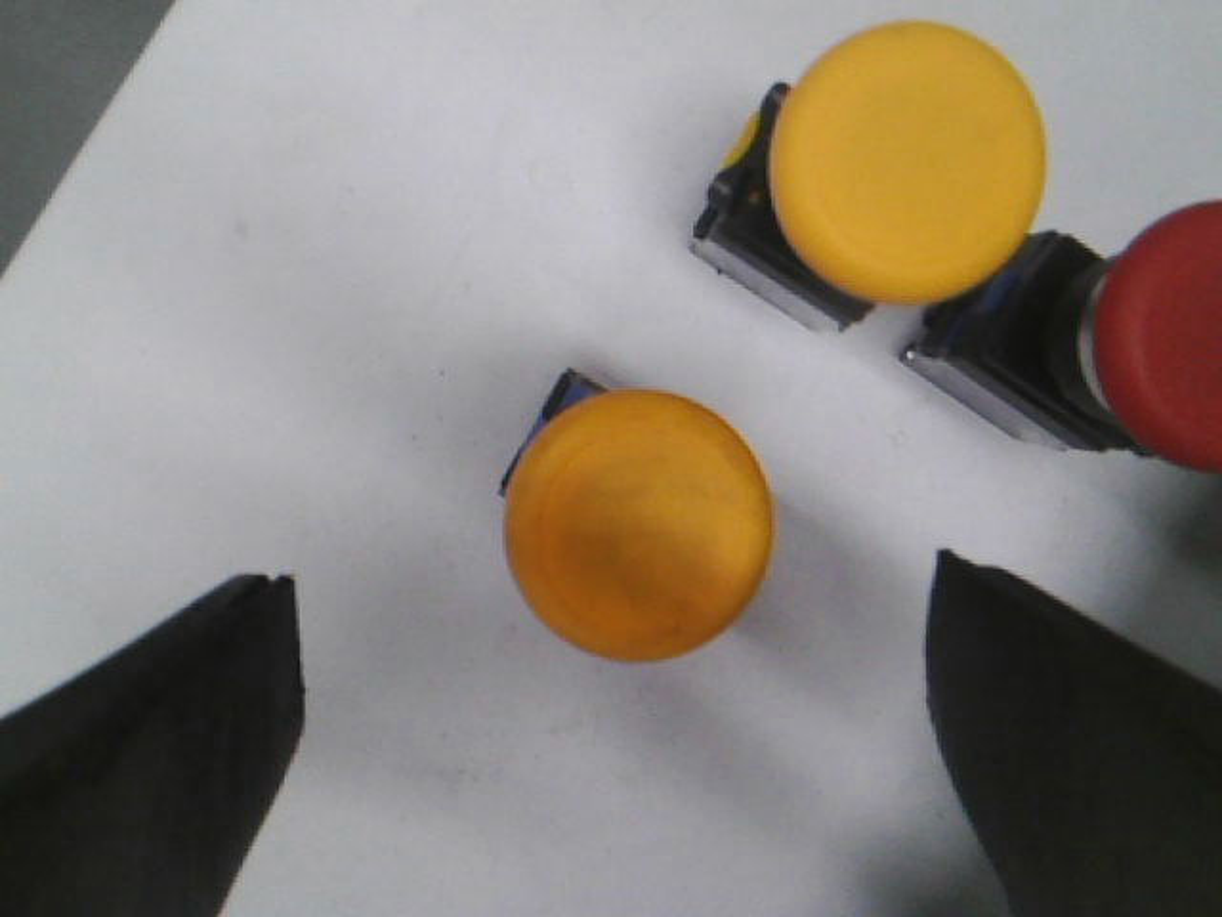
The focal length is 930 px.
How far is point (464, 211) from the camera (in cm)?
20.1
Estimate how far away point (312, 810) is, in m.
0.20
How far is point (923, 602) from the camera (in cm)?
21.0
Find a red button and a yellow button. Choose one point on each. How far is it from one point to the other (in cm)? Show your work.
Red button: pixel (1159, 300), depth ≈ 13.2 cm
Yellow button: pixel (638, 505), depth ≈ 13.0 cm
Gap in the image plane ≈ 7.8 cm
Depth gap = 13.2 - 13.0 = 0.2 cm
Straight-line distance = √(gap in the image plane² + depth gap²) = √(7.8² + 0.2²) = 7.8 cm
